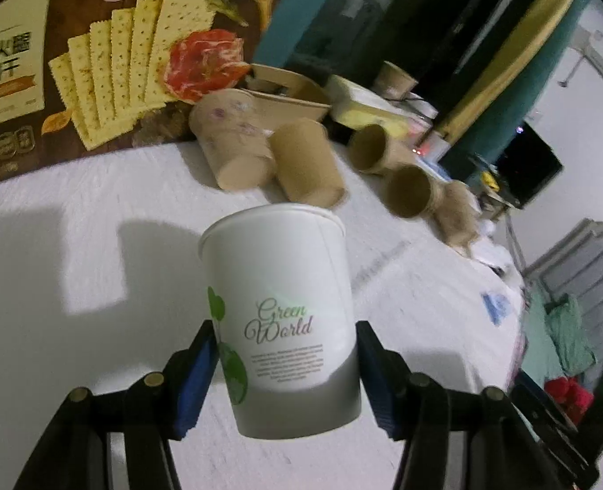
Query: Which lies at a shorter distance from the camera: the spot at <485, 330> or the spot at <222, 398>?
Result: The nearer one is the spot at <222, 398>.
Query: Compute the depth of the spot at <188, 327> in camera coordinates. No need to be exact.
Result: I'd estimate 0.16 meters.
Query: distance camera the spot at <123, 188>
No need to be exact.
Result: That's 0.20 meters.
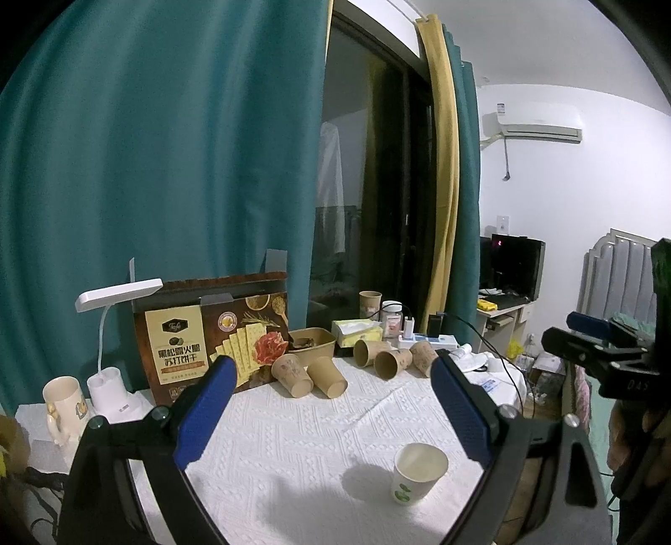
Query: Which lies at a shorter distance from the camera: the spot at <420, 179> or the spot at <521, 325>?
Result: The nearer one is the spot at <420, 179>.
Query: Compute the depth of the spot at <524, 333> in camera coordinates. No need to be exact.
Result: I'd estimate 1.82 meters.
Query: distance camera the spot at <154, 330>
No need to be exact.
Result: That's 0.39 meters.
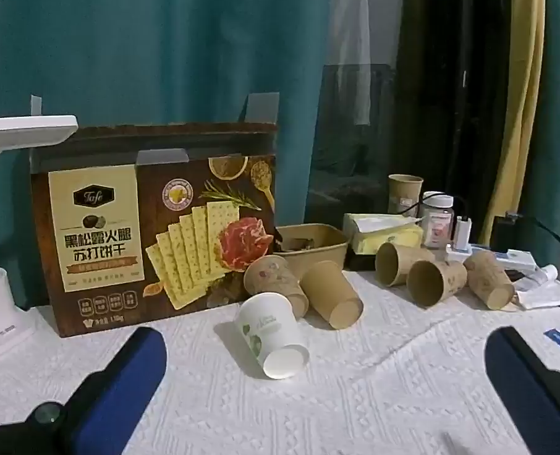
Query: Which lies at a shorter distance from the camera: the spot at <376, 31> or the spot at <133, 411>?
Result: The nearer one is the spot at <133, 411>.
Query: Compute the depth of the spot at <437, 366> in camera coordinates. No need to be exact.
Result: I'd estimate 0.42 meters.
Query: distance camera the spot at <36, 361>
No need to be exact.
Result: That's 0.39 meters.
